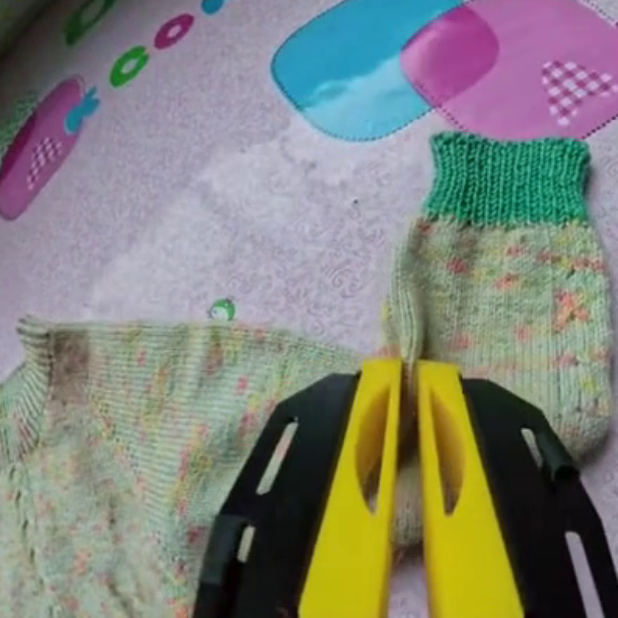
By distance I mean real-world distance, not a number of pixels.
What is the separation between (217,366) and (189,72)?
0.687 feet

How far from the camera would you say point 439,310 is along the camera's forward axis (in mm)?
177

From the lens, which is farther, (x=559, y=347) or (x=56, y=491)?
(x=56, y=491)

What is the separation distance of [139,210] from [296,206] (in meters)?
0.111

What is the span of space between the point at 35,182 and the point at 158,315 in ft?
0.684

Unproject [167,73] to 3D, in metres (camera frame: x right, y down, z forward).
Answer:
(-0.110, -0.171, 0.296)

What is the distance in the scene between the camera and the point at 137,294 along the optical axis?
0.254 m

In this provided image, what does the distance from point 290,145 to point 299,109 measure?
0.024 metres

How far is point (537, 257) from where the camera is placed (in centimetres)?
17.0

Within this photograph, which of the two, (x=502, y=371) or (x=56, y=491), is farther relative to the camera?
(x=56, y=491)

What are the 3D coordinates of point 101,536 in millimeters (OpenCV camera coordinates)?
(-129, 127, 227)

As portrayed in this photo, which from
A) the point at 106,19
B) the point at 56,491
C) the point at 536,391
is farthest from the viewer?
the point at 106,19

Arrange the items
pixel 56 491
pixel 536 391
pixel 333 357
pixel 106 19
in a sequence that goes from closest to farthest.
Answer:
pixel 536 391 < pixel 333 357 < pixel 56 491 < pixel 106 19

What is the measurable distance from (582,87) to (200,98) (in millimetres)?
230

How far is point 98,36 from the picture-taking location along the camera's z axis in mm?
361

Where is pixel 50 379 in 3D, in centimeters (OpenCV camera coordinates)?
(-16.8, 4.0, 25.9)

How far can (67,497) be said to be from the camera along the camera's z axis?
243 millimetres

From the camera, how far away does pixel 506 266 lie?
0.572 feet

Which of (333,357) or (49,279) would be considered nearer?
(333,357)

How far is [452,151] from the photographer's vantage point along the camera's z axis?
0.619 ft

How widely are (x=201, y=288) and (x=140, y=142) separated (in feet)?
0.424

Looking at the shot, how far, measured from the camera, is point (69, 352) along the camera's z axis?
0.255 metres

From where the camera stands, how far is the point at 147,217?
26.5 centimetres
